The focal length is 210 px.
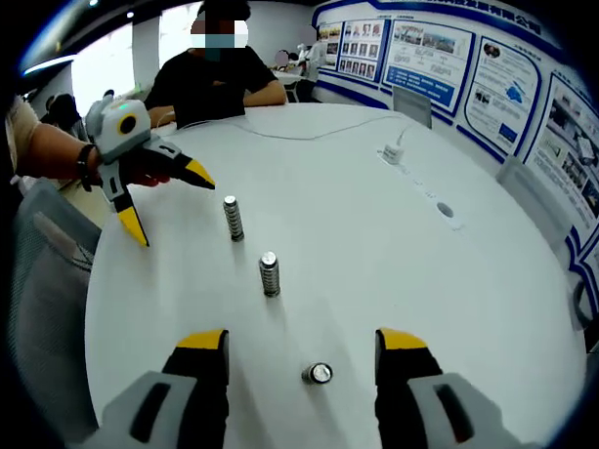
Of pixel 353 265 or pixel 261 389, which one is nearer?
pixel 261 389

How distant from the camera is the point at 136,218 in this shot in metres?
0.167

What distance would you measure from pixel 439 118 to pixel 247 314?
2.395 metres

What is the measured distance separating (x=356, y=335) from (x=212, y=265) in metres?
0.165

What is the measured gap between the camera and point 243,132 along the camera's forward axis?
0.473m

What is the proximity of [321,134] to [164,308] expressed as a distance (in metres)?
0.492

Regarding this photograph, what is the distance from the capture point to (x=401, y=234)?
264 mm

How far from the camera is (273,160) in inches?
14.64

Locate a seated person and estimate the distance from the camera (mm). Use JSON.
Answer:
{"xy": [216, 76], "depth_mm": 539}

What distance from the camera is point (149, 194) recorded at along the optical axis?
28.7cm

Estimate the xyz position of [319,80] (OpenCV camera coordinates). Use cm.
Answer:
(38.5, -298.8, 349.6)

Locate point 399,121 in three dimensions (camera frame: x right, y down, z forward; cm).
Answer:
(43.1, -45.8, 74.8)

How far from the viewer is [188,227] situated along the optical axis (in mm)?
242

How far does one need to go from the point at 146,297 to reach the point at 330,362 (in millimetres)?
201

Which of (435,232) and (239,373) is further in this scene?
(435,232)

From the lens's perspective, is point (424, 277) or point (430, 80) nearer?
point (424, 277)

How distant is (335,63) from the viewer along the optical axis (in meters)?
2.843

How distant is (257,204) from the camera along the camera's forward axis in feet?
0.925
